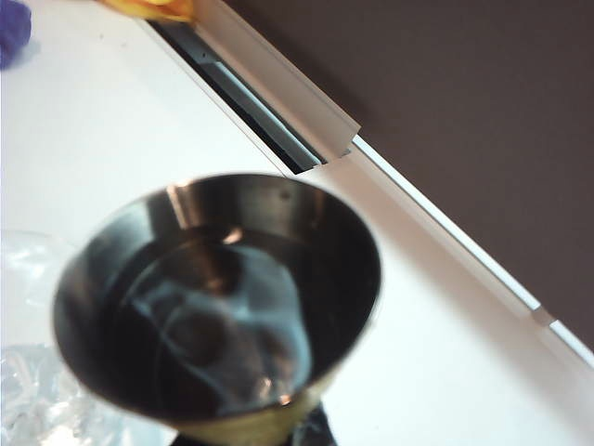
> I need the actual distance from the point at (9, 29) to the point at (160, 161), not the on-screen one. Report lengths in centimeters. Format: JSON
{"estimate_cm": 20.4}
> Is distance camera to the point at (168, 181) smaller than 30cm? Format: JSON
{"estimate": false}
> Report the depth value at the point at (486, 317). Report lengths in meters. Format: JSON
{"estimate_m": 0.485}
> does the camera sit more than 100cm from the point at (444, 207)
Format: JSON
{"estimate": false}
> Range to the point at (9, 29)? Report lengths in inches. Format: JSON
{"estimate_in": 17.2}
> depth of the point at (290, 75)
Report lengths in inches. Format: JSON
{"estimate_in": 23.2}
